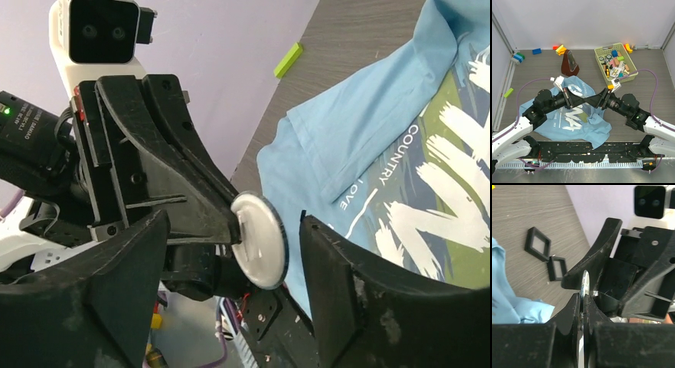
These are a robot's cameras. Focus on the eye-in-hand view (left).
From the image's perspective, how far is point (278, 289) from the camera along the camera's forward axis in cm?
47.5

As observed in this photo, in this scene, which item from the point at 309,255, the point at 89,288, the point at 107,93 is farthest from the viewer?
the point at 107,93

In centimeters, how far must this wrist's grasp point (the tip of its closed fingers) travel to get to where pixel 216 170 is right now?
3.8

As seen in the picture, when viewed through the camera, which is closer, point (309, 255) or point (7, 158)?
point (309, 255)

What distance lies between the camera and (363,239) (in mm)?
378

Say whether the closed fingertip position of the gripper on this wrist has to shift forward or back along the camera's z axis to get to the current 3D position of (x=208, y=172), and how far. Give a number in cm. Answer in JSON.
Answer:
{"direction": "forward", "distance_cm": 2.4}

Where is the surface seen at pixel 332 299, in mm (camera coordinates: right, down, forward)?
(26, 35, 100)

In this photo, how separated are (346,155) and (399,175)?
0.284 feet

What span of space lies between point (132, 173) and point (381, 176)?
0.29 metres

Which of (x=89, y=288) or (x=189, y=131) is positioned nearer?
(x=89, y=288)

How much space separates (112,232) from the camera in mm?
197

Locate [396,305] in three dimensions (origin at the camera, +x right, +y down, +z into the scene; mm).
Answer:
(28, 22, 61)

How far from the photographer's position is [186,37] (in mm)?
661

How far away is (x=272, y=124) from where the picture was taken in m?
0.66

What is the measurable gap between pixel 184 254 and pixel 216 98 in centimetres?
40.2

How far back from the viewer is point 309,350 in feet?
1.30

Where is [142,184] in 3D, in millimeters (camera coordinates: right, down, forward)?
(-62, 0, 198)

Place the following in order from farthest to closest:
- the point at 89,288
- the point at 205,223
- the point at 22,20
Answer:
the point at 22,20
the point at 205,223
the point at 89,288

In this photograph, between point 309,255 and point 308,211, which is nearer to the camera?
point 309,255

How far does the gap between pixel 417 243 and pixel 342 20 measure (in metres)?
0.41

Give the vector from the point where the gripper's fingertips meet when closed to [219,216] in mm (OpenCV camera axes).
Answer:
(-6, -2, 5)

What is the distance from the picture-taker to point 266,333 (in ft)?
1.53

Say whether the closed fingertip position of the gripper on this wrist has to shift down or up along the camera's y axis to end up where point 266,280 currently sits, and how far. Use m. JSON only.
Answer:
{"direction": "down", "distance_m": 0.024}

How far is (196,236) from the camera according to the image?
16.9 centimetres

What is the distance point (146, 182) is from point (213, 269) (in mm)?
311

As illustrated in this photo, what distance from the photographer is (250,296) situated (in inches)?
20.27

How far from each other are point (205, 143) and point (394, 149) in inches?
18.25
